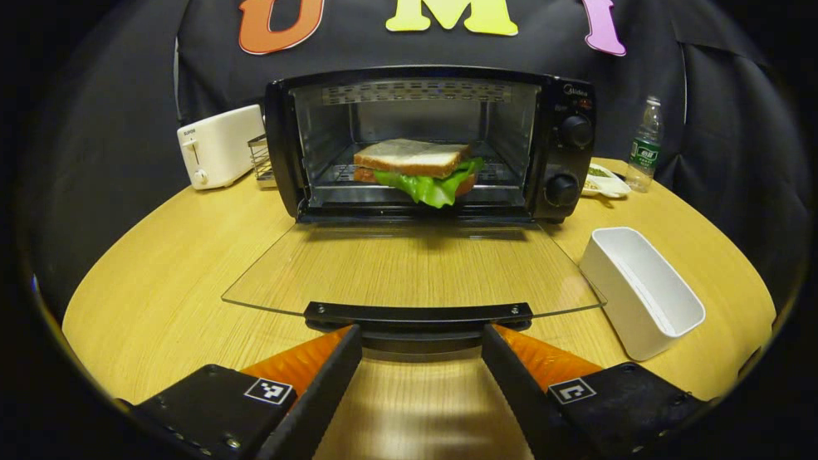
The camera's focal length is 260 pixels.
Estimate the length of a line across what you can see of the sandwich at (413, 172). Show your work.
True span ~ 12.9 cm
Edge pixels: (355, 167), (475, 178)
Span in pixels = sqrt((475 - 355)**2 + (178 - 167)**2) = 121 px
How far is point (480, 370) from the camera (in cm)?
15.1
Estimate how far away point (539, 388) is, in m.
0.070
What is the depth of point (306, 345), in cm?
10.9
